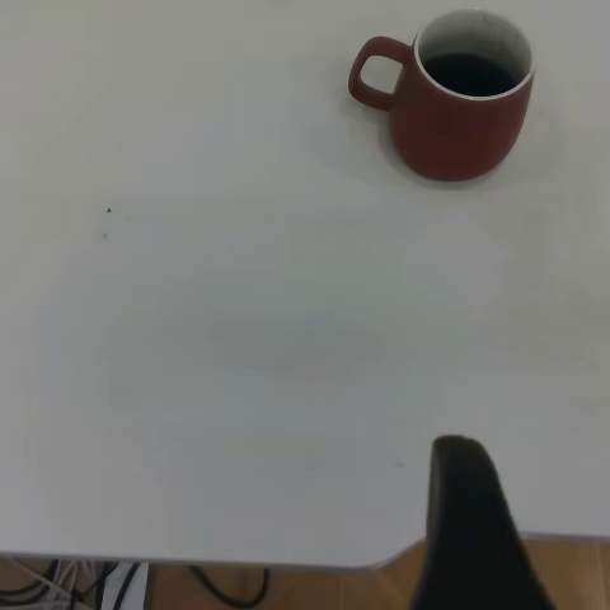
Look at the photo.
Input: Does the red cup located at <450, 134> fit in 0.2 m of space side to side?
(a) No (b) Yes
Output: (b)
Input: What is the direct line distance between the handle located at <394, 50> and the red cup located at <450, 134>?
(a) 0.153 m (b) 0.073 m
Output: (b)
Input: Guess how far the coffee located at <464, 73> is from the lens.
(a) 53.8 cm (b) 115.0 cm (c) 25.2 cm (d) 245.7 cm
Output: (a)
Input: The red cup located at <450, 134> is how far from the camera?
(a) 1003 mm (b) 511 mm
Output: (b)
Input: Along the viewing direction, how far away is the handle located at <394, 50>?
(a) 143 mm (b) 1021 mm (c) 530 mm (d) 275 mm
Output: (c)
